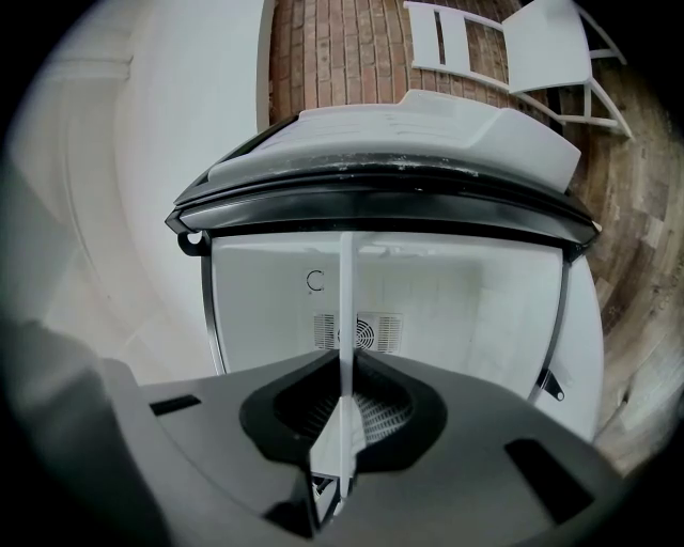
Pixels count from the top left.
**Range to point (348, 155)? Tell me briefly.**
About 9.0 centimetres.

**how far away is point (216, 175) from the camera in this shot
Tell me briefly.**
About 10.9 centimetres from the camera.

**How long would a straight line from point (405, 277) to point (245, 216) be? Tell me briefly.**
Roughly 30.5 centimetres in a straight line.

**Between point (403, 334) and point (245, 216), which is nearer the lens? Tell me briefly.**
Point (245, 216), by the look of it.

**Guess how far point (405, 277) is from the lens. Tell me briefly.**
The camera is 32.9 centimetres from point (405, 277).

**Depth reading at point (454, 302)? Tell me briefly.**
It's 30.9 centimetres away.

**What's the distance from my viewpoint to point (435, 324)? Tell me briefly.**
32.4 centimetres, roughly.

